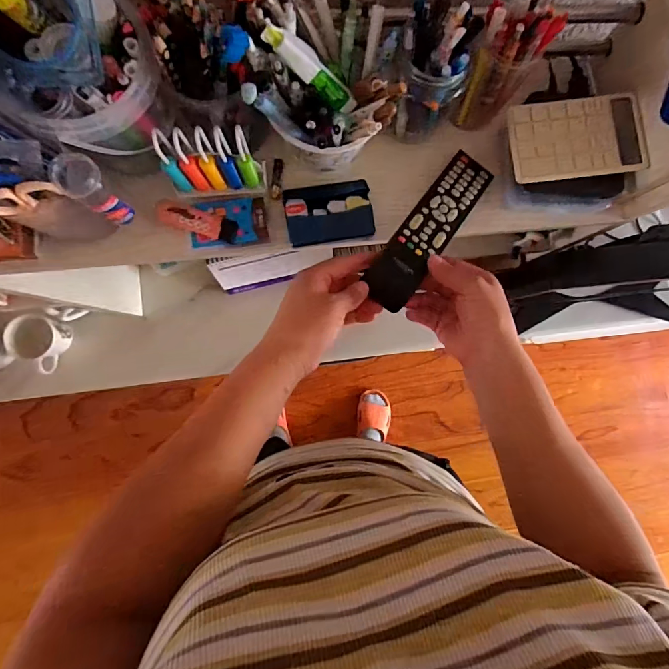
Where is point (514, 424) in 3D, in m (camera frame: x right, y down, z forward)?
(0.157, 0.078, 0.361)

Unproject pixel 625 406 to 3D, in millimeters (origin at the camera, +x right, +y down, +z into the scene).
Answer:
(1047, 259, 1450)

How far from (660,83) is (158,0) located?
1.479 ft

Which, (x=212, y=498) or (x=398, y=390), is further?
(x=398, y=390)

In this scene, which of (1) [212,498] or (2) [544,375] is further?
(2) [544,375]

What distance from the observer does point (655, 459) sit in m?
1.468

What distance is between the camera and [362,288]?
0.395 m

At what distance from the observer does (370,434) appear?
1347 mm

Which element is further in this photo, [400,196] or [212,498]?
[400,196]

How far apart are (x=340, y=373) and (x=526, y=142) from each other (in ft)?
3.530

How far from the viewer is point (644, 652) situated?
178 millimetres

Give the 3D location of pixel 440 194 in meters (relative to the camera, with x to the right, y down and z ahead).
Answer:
(0.112, -0.146, 0.428)

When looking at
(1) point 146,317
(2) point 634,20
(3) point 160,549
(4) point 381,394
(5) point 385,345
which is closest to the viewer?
(3) point 160,549

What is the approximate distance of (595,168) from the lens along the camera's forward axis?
0.402 metres

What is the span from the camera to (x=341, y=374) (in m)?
1.422

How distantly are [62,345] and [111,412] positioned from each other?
563mm

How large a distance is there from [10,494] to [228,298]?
3.835 feet

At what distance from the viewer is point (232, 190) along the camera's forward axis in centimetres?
44.3

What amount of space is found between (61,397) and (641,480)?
1.969 m

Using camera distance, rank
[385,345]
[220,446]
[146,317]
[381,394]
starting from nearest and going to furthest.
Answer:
1. [220,446]
2. [146,317]
3. [385,345]
4. [381,394]

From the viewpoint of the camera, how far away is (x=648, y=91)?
388 mm

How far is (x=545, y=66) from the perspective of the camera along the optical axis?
0.444m

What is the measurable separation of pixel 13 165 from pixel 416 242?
0.588 metres
